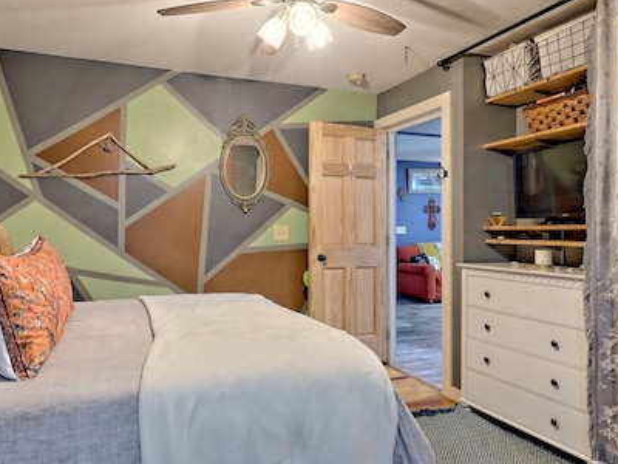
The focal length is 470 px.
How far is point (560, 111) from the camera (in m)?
2.621
